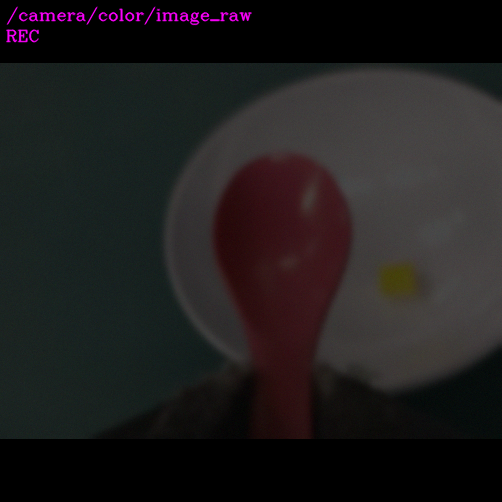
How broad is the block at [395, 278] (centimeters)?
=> 1.7
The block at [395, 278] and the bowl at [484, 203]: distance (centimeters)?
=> 5.1
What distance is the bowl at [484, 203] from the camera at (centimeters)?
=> 33.2
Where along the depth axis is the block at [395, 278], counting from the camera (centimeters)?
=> 33.8
